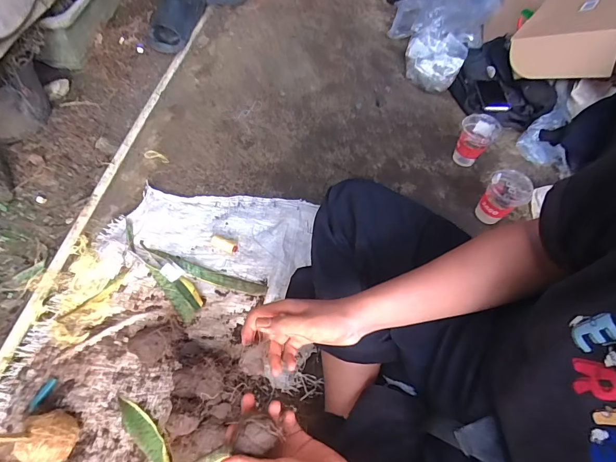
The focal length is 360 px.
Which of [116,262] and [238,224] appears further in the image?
[238,224]

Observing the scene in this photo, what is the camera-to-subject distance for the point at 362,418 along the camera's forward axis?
480 millimetres

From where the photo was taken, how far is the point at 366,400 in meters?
0.493

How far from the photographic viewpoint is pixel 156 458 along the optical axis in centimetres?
56.2

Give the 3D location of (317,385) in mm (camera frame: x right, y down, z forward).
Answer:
(16, 268, 630)

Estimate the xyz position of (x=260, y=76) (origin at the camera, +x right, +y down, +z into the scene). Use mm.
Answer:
(-142, -459, 1084)

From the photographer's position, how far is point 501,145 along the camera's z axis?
102.7 centimetres

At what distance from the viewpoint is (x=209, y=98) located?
3.417ft

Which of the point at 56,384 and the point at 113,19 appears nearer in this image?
the point at 56,384

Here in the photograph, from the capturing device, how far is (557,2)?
1.052 m

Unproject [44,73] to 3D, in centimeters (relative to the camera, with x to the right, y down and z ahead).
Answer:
(-75.0, -44.9, 103.7)

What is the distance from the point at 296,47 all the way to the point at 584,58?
0.800 meters

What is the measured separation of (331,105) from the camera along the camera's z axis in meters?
1.042

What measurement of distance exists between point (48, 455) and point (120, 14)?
1.156 metres

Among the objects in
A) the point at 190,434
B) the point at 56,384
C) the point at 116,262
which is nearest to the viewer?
the point at 190,434

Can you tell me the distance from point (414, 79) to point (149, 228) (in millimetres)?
920

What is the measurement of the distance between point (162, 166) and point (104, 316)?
38.5 centimetres

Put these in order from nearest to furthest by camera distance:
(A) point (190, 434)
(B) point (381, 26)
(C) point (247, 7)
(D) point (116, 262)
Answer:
(A) point (190, 434), (D) point (116, 262), (C) point (247, 7), (B) point (381, 26)

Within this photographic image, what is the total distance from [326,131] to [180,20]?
56.4cm

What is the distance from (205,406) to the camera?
1.820ft

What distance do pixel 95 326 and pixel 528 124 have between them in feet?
3.896

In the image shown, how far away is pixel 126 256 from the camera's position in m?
0.740

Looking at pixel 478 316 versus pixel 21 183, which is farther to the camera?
pixel 21 183
